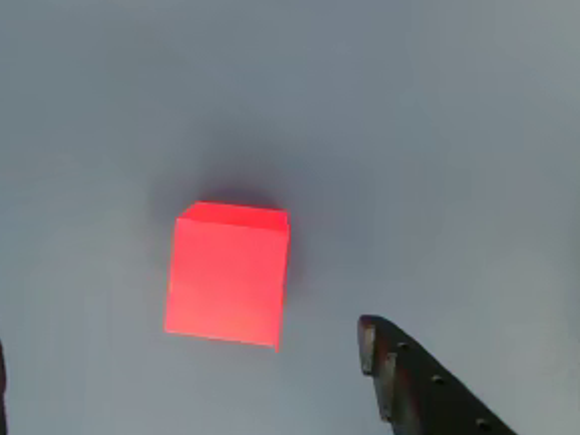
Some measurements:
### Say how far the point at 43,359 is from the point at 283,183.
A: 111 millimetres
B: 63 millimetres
A

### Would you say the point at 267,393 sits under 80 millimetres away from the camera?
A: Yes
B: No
B

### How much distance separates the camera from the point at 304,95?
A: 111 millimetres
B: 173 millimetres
B

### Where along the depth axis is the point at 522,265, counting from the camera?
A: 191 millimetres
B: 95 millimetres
A

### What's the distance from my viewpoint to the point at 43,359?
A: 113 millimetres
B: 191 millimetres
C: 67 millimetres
B

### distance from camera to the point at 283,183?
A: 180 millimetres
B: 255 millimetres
A

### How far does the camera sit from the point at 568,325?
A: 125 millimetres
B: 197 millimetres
B

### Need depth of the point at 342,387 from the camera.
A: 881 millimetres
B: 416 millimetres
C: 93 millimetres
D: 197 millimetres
D

